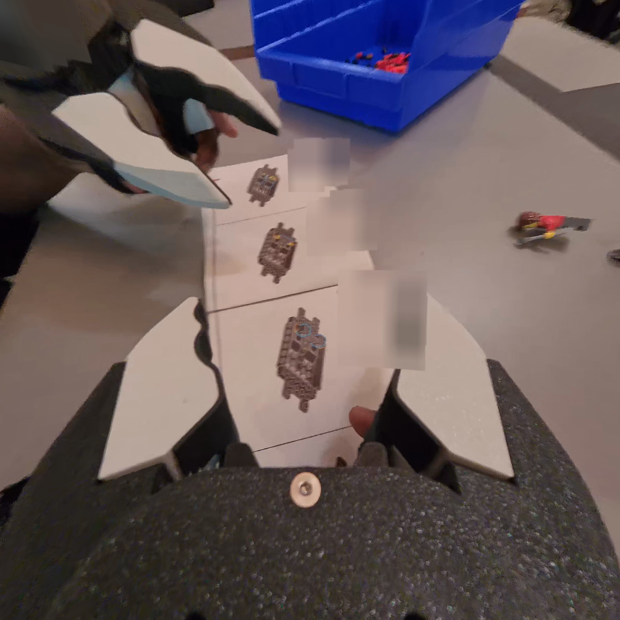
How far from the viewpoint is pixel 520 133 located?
11.29 inches

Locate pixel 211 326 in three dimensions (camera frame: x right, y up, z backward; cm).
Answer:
(-7.0, -1.2, -18.6)

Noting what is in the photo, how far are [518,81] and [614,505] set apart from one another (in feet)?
1.561

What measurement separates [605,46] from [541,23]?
13.0cm

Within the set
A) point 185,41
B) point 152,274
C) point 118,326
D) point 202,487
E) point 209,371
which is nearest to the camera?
point 202,487

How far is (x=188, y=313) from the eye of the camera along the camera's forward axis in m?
0.106

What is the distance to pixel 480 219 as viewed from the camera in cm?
22.6

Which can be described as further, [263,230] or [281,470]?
[263,230]

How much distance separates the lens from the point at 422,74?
0.811 feet

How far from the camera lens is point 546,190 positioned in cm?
23.8

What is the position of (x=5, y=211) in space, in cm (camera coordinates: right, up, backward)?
(-29.5, 9.5, -25.2)

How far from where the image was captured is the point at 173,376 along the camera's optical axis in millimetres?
79

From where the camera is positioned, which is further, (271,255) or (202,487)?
(271,255)

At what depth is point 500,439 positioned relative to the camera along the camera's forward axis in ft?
0.201

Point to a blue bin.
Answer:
[379, 60]

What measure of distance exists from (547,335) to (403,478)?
18.2 centimetres

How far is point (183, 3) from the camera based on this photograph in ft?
1.794
